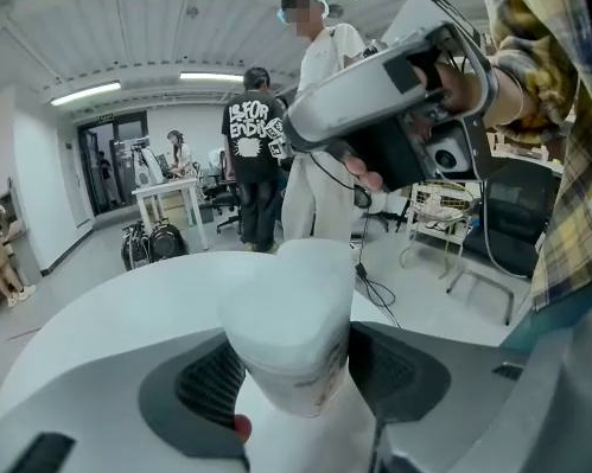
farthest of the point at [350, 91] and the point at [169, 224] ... point at [169, 224]
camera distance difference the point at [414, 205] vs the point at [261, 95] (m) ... 0.2
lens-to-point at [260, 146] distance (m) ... 1.2
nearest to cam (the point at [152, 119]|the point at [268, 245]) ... point at [268, 245]
